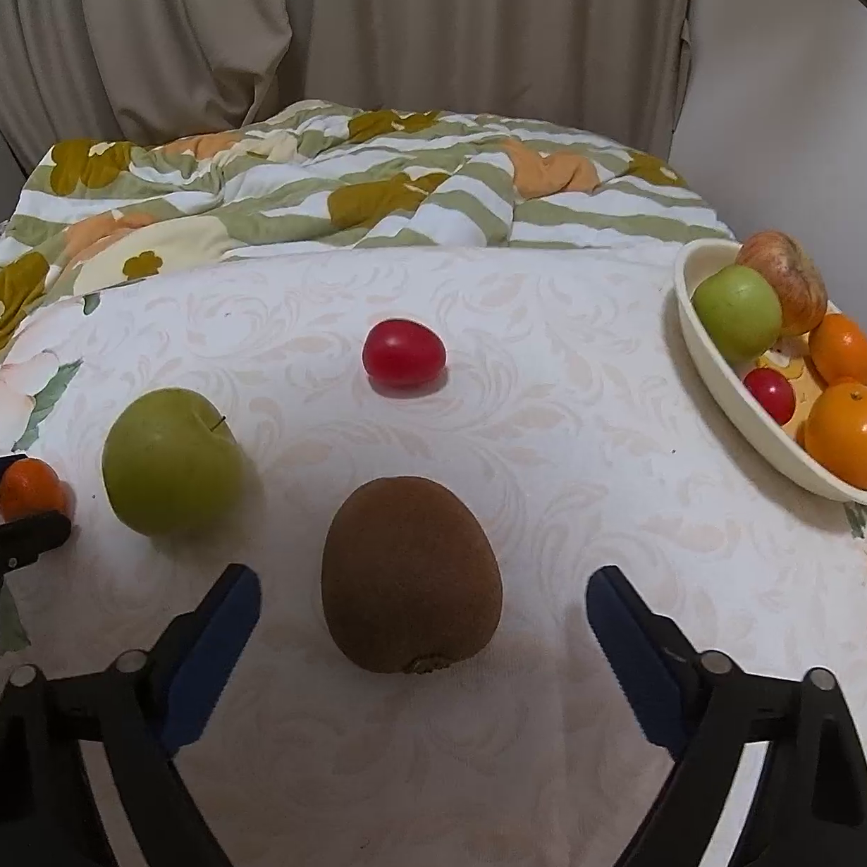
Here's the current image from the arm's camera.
Which is wider in real life, the kiwi @ column 409, row 565 or the red fruit @ column 402, row 355?
a) the kiwi
b) the red fruit
Answer: a
For a robot that picked up the green apple @ column 170, row 454, which way would it carry it to reach the kiwi @ column 409, row 565, left or right in the frame?
a) right
b) left
Answer: a
in this photo, which way does the green apple @ column 170, row 454 have to slide to end up at the red fruit @ column 402, row 355: right or left?
a) right
b) left
Answer: a
Is the red fruit @ column 402, row 355 farther from or closer to the camera than the kiwi @ column 409, row 565? State which.
a) farther
b) closer
Answer: a
Which way, up or down in the image, would the kiwi @ column 409, row 565 have to slide to end up at the red fruit @ column 402, row 355?
a) down
b) up
Answer: b
